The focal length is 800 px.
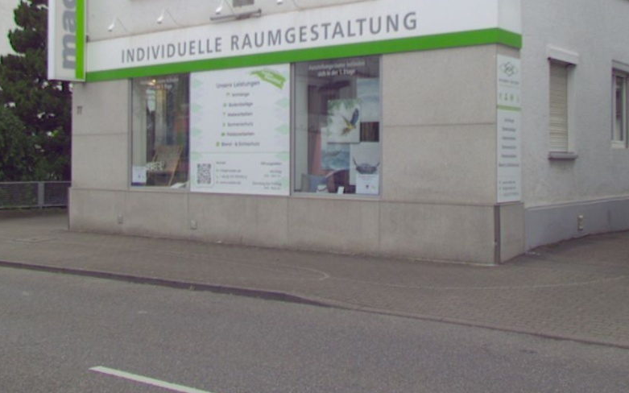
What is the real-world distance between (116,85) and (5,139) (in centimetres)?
584

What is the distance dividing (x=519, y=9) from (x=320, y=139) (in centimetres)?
526

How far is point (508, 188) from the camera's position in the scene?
11321mm

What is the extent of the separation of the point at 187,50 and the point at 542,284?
7.89 metres

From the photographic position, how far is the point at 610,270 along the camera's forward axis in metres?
10.6

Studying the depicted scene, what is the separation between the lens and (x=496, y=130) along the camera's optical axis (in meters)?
11.1

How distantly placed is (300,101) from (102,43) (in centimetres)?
513

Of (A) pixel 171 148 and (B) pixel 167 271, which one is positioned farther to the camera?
(A) pixel 171 148

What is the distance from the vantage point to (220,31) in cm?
1413

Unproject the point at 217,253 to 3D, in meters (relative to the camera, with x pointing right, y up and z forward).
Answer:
(-1.61, -0.90, 13.29)

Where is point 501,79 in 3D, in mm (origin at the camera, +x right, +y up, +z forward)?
(2567, 1575, 11117)

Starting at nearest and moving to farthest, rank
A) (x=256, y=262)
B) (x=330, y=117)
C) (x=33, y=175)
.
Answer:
(x=256, y=262) < (x=330, y=117) < (x=33, y=175)

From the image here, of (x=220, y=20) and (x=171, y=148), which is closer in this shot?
(x=220, y=20)

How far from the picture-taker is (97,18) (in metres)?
16.4

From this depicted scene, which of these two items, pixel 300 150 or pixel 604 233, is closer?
pixel 300 150

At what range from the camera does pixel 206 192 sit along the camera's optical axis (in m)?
14.5

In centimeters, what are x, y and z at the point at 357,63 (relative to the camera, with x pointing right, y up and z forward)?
(74, 221, 1366)

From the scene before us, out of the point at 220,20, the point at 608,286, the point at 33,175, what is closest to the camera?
the point at 608,286

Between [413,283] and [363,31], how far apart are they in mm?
4152

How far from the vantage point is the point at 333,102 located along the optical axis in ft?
43.5

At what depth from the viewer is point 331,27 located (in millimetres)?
12627

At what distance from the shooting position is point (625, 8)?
1568 centimetres

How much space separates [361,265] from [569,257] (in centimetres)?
302
